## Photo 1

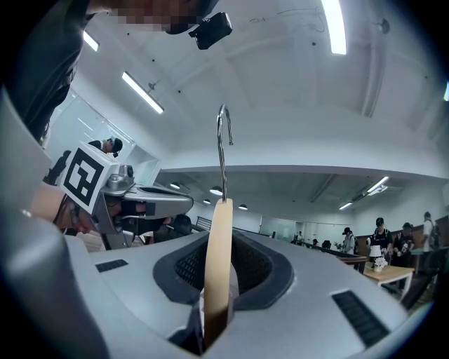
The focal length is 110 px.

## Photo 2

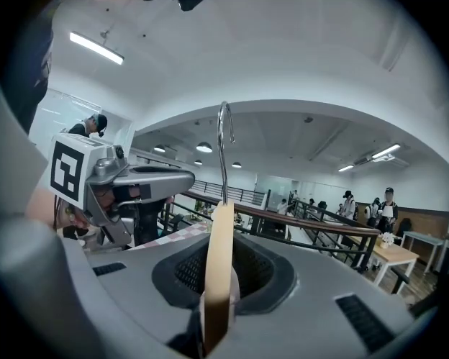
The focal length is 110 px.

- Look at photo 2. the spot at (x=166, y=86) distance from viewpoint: 2.05 m
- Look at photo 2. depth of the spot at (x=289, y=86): 0.84 m
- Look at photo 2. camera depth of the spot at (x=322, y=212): 1.68 m
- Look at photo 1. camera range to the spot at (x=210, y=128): 2.77 m
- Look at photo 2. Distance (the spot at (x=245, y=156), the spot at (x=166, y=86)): 4.96 m
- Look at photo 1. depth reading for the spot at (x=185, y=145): 3.05 m
